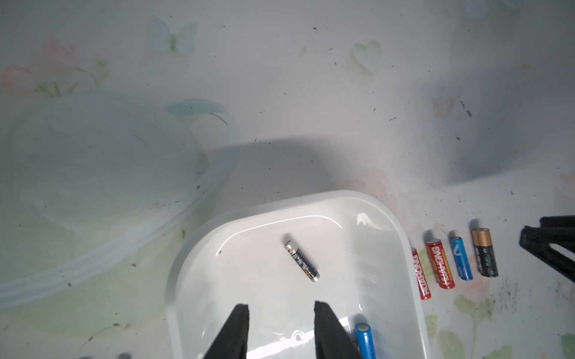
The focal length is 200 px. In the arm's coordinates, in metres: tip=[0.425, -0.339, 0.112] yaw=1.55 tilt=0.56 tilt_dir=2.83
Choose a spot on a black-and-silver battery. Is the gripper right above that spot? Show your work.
Black-and-silver battery: pixel (294, 251)
Where the gripper would land: (264, 254)
Gap right in the image: about 0.028 m
Gap up in the image: about 0.002 m
Image right, in the arm's axes = (cos(yaw), sin(yaw)) = (cos(1.55), sin(1.55)) = (0.021, 1.000)
Image up, in the arm's axes = (-sin(yaw), cos(yaw)) = (-1.000, 0.021)
Move = gap right * image right + gap up * image up = 0.028 * (0.021, 1.000) + 0.002 * (-1.000, 0.021) = (-0.001, 0.028) m
Goal = tip + move = (0.425, -0.339) + (-0.001, 0.028) = (0.424, -0.311) m
Length of the move = sqrt((-0.001)^2 + 0.028^2) = 0.028 m
Lined up (within 0.02 m)? 0.028 >= 0.02, so no
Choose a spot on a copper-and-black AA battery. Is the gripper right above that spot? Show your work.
Copper-and-black AA battery: pixel (480, 233)
Where the gripper would land: (264, 254)
Gap right in the image: about 0.231 m
Gap up in the image: about 0.011 m
Image right, in the arm's axes = (cos(yaw), sin(yaw)) = (cos(1.55), sin(1.55)) = (0.021, 1.000)
Image up, in the arm's axes = (-sin(yaw), cos(yaw)) = (-1.000, 0.021)
Move = gap right * image right + gap up * image up = 0.231 * (0.021, 1.000) + 0.011 * (-1.000, 0.021) = (-0.006, 0.231) m
Goal = tip + move = (0.425, -0.339) + (-0.006, 0.231) = (0.419, -0.108) m
Length of the move = sqrt((-0.006)^2 + 0.231^2) = 0.231 m
Lined up (within 0.02 m)? 0.231 >= 0.02, so no
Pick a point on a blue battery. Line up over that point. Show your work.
Blue battery: pixel (462, 262)
Where the gripper would land: (264, 254)
Gap right in the image: about 0.209 m
Gap up in the image: about -0.017 m
Image right, in the arm's axes = (cos(yaw), sin(yaw)) = (cos(1.55), sin(1.55)) = (0.021, 1.000)
Image up, in the arm's axes = (-sin(yaw), cos(yaw)) = (-1.000, 0.021)
Move = gap right * image right + gap up * image up = 0.209 * (0.021, 1.000) + (-0.017) * (-1.000, 0.021) = (0.021, 0.209) m
Goal = tip + move = (0.425, -0.339) + (0.021, 0.209) = (0.446, -0.130) m
Length of the move = sqrt(0.021^2 + 0.209^2) = 0.210 m
Lined up before moving (within 0.02 m)? 0.210 >= 0.02, so no
